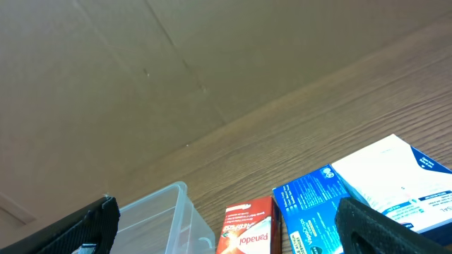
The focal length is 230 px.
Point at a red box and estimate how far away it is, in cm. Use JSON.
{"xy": [250, 236], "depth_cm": 27.0}
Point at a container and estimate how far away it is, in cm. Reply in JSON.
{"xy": [164, 228], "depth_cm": 35.5}
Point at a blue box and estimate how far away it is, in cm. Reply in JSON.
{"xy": [308, 197], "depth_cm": 27.4}
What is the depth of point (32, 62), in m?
0.586
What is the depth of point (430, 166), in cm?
21.7
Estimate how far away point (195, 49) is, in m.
0.562
